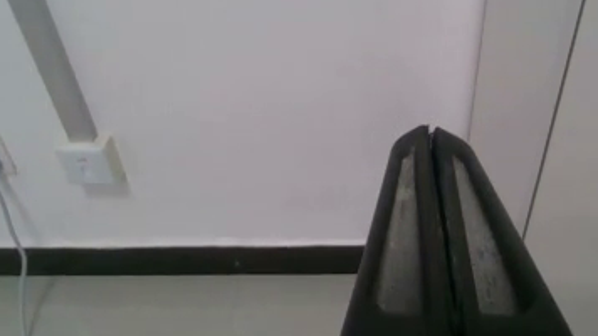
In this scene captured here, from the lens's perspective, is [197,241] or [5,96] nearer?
[5,96]

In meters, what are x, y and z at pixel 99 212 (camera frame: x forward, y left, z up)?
(1.069, 0.356, -0.082)

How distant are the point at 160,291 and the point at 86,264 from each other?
152mm

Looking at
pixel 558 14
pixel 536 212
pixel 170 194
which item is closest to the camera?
pixel 558 14

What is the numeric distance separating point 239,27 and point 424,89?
0.953ft

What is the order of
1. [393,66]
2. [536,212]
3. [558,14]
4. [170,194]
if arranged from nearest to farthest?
1. [558,14]
2. [536,212]
3. [393,66]
4. [170,194]

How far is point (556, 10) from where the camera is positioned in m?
0.455

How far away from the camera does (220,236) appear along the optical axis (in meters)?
1.083

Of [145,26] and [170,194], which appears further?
[170,194]

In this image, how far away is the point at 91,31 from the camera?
84.2 cm

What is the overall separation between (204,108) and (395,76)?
0.306 m

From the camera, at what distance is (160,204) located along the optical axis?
41.03 inches

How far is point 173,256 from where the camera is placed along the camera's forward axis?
3.639ft

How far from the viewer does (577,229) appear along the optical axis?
0.589 meters

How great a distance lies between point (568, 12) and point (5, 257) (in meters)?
1.103

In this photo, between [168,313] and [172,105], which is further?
[168,313]

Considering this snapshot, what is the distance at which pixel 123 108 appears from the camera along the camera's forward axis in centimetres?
91.9

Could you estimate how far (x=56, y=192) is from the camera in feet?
3.424

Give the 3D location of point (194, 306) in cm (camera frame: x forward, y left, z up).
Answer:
(109.2, 19.5, -26.5)

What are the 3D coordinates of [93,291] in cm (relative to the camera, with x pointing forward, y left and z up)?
(114.2, 39.3, -24.1)

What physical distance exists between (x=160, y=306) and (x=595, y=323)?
776 mm

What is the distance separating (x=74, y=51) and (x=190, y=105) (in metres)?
0.176

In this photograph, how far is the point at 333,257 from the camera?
1.080m
